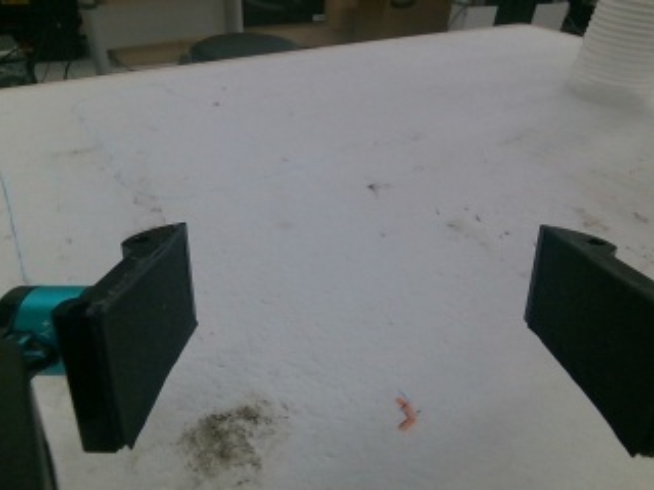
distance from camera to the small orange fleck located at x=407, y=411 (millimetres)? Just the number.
140
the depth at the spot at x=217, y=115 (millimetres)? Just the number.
323
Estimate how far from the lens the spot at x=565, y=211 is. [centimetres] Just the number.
25
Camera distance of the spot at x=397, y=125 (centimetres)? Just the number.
33
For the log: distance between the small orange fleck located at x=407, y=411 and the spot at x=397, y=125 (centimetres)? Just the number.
24
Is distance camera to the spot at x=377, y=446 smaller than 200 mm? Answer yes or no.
yes
